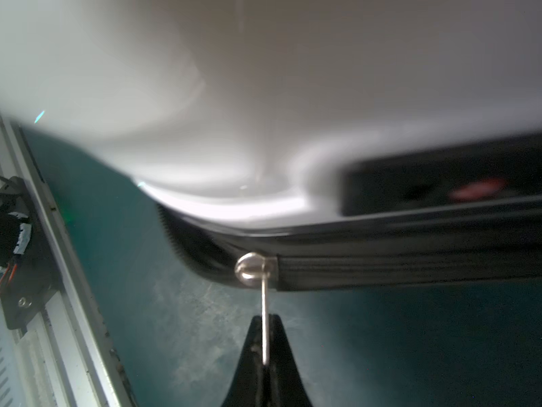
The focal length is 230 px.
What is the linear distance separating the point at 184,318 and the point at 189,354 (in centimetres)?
2.8

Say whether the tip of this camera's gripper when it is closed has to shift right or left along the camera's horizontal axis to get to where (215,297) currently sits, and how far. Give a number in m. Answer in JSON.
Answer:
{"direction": "left", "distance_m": 0.045}

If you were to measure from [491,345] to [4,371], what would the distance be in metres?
0.449

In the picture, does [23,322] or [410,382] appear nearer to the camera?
[410,382]

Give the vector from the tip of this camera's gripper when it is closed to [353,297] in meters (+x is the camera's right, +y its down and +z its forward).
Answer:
(0.070, 0.017, 0.087)

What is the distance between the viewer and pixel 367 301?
0.588 ft

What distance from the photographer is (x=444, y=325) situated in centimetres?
16.6

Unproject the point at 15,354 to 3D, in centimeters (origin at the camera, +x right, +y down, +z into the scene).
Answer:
(-28.4, 15.6, 23.3)

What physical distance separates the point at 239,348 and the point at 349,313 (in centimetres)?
9.3

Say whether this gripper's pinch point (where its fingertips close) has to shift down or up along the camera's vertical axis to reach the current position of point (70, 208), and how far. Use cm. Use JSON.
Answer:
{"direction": "up", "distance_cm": 4.4}

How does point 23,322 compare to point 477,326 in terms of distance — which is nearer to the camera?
point 477,326

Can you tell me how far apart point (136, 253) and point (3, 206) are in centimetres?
21.8

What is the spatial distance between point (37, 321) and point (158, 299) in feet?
0.519

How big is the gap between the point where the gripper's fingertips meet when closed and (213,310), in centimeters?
12.2

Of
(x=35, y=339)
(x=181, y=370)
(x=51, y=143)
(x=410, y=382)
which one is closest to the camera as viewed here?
(x=410, y=382)

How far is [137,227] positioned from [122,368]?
128mm

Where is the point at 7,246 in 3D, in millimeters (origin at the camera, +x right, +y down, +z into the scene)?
(-313, 48, 248)

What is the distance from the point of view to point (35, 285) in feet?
0.794

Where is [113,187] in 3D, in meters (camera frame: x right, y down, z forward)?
(-0.196, -0.019, 0.270)

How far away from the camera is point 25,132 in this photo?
346 mm

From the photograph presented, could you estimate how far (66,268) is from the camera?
24.7 cm

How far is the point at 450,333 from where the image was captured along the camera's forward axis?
0.164 metres

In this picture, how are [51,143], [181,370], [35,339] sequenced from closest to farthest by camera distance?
[181,370], [35,339], [51,143]

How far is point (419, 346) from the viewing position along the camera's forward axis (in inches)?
6.52

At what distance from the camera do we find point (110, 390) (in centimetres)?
20.1

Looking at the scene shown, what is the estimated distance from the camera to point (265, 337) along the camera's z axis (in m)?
0.080

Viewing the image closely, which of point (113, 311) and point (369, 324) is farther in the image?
point (113, 311)
